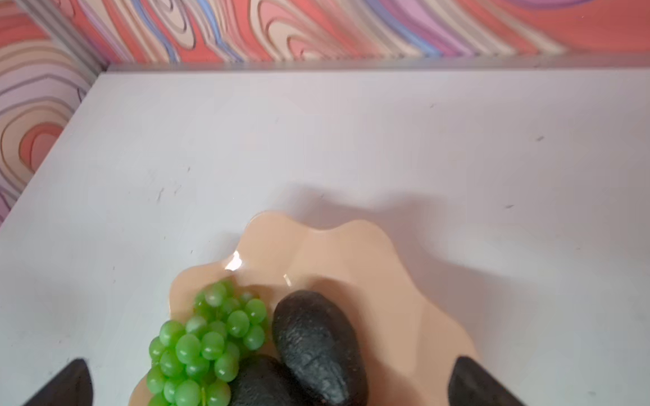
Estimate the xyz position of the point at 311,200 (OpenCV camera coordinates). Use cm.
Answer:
(-1.8, -0.5, 41.6)

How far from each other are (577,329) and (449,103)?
0.220m

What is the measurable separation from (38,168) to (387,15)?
678mm

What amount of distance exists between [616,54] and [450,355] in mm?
327

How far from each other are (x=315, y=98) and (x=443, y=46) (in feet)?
0.538

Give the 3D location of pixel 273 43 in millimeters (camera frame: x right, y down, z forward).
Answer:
(-79, -225, 540)

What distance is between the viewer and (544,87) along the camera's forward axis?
15.74 inches

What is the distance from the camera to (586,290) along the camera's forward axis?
319 mm

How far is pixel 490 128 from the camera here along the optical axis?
0.396 metres

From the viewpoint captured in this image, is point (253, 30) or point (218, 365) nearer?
point (218, 365)

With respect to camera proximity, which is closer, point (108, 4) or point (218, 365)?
point (218, 365)

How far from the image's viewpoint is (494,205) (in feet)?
1.189

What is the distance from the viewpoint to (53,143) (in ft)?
2.201

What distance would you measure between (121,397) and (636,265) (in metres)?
0.457

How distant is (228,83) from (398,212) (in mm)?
322

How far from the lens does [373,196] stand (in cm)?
39.8

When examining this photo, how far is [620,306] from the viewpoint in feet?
1.015

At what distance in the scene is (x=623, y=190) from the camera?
0.342 m

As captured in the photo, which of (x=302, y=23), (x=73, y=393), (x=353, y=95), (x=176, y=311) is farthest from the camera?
(x=302, y=23)

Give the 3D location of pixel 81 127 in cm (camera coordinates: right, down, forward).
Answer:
(-44.0, -12.8, 61.5)

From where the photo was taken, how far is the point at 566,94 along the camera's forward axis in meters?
0.390

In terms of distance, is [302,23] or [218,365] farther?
[302,23]

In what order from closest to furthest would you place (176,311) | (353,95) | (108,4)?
(176,311) → (353,95) → (108,4)
